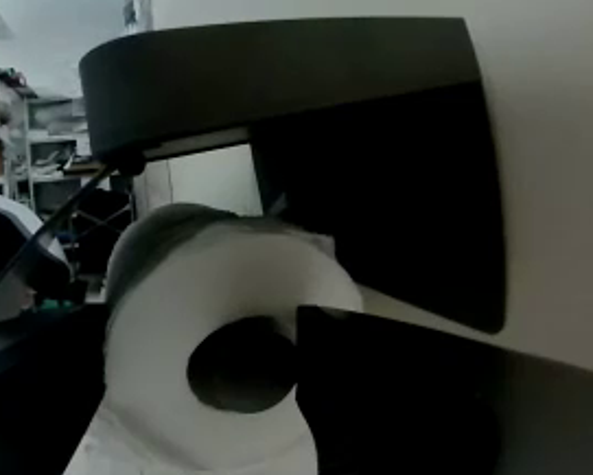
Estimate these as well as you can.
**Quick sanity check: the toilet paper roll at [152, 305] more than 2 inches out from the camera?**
Yes

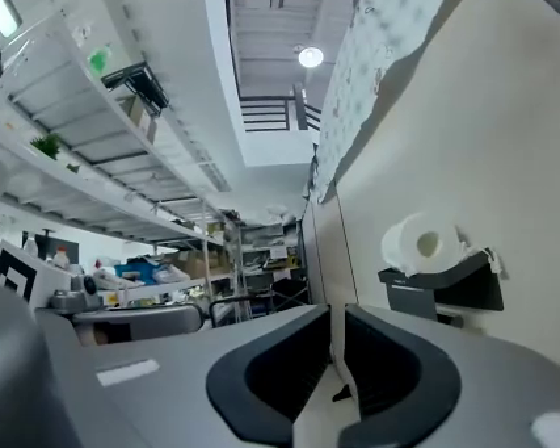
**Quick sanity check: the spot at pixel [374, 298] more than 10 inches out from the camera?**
Yes

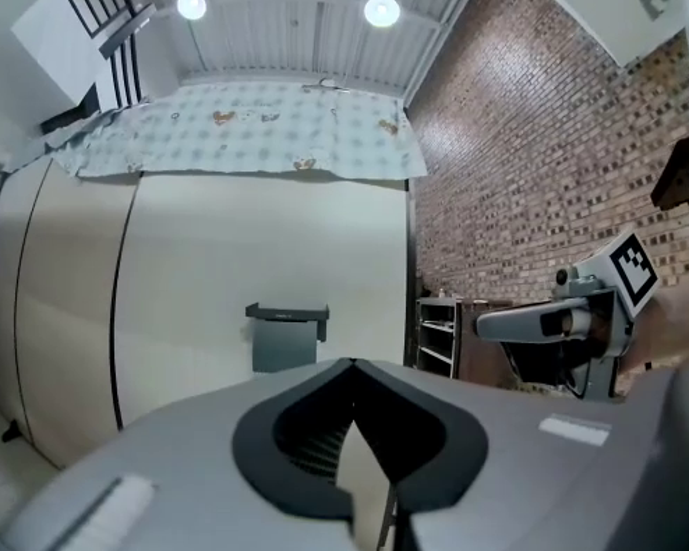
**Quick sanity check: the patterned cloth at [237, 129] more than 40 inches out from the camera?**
No

